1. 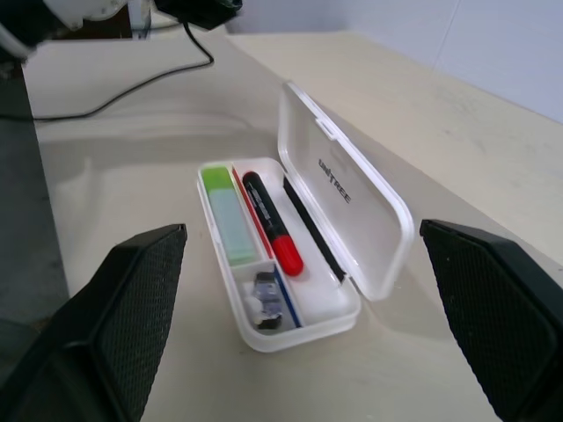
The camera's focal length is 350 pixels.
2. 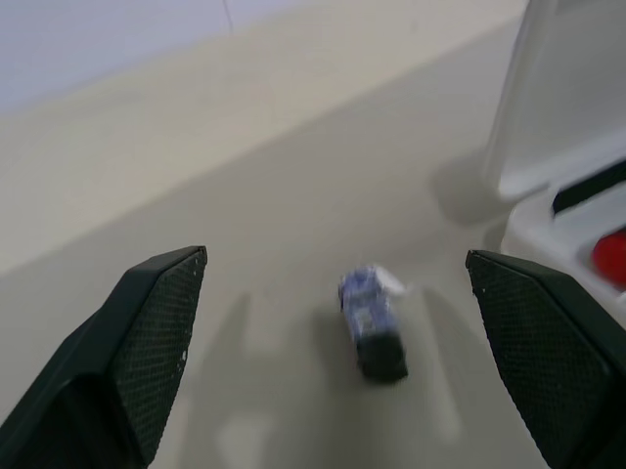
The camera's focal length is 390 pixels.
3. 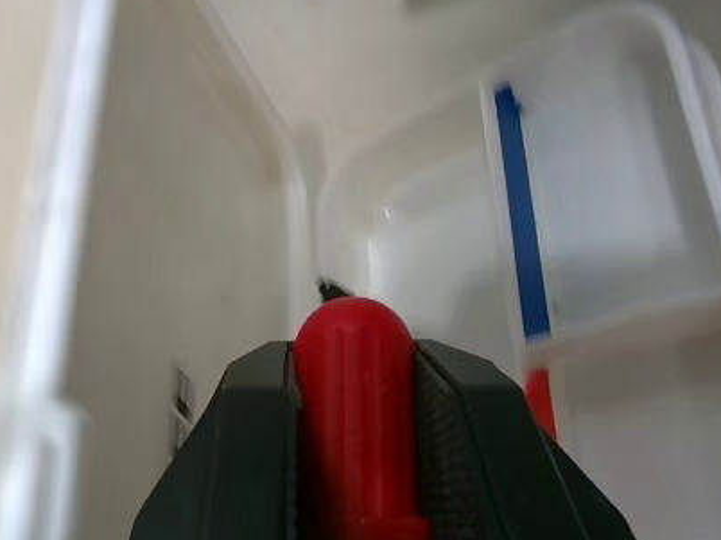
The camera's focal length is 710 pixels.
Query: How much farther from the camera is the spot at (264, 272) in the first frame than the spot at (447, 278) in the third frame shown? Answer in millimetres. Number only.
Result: 87
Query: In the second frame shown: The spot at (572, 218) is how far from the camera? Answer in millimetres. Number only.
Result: 145
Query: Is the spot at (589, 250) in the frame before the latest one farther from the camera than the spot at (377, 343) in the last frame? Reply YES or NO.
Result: YES.
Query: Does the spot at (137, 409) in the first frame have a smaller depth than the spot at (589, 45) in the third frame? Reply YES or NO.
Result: YES.
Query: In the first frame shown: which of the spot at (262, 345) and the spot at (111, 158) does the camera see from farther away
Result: spot at (111, 158)
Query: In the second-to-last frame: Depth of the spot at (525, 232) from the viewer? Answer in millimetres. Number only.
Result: 140
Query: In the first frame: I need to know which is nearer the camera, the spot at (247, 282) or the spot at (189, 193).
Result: spot at (247, 282)
